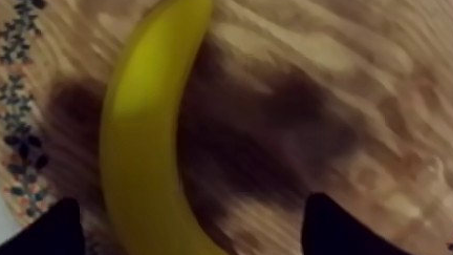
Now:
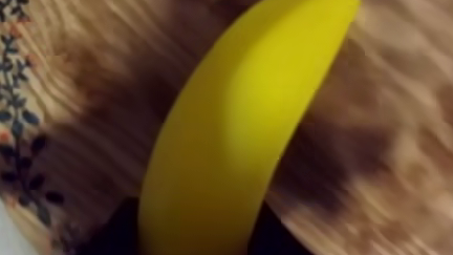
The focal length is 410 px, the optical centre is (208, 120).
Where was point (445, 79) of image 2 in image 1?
[385, 92]
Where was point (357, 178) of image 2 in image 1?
[310, 183]
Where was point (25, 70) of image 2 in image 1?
[29, 103]
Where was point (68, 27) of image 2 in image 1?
[62, 67]
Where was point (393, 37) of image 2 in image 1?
[332, 59]
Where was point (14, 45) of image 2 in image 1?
[19, 83]
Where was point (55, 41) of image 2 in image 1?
[52, 78]
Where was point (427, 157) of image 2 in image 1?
[376, 162]
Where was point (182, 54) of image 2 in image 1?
hidden
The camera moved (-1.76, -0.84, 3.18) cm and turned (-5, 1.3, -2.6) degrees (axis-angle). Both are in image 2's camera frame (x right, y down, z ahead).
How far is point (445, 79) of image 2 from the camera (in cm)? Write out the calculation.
Match in image 1: (385, 92)
Lens distortion: too large to triangulate
Estimated depth ~ 14.8 cm
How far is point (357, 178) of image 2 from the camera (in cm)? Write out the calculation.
Match in image 1: (310, 183)
Lens distortion: too large to triangulate
Estimated depth ~ 15.9 cm
